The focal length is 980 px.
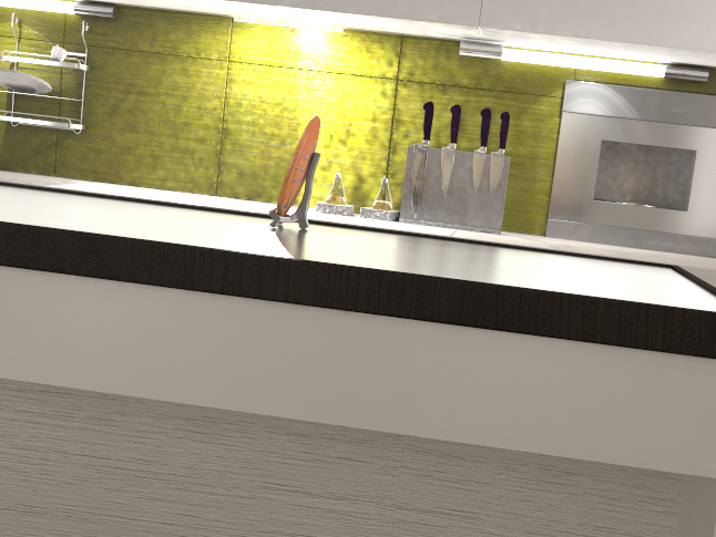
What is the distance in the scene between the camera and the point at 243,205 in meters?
2.80

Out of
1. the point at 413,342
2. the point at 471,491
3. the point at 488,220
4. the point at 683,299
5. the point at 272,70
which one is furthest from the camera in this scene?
the point at 272,70

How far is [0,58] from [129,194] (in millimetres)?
709

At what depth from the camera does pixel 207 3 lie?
2.78 m

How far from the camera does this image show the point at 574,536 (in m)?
1.37

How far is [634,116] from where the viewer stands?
2.83 metres

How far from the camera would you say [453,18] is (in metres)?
2.58

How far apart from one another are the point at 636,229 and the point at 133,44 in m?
1.63

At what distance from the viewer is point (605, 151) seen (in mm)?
2859

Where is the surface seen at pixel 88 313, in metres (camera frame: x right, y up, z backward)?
(-0.33, -0.06, -1.23)

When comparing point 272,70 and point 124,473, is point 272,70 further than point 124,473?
Yes

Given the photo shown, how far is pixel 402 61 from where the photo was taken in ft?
9.64

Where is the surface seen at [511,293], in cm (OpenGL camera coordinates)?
(18, -3, -114)

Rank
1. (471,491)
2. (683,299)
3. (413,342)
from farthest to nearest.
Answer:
(471,491), (683,299), (413,342)

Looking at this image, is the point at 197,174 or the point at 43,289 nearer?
the point at 43,289

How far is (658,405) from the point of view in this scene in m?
1.13

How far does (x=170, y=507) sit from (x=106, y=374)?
1.04ft

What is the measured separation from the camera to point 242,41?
301 centimetres

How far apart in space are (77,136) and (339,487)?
2.03 metres

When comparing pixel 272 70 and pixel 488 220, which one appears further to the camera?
pixel 272 70

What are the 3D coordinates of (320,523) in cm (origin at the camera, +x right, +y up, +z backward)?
(-5, -37, -143)

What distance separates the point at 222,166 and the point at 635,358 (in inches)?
82.8

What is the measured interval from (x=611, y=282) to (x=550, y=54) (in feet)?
5.33
